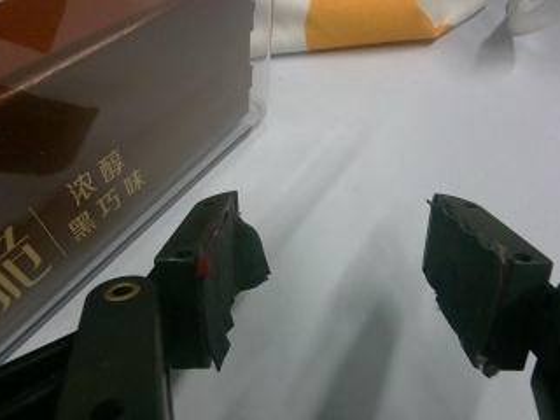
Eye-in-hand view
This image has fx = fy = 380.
1. Find the brown box and give the pixel. Answer in JSON.
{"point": [41, 167]}
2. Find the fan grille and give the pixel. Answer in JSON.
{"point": null}
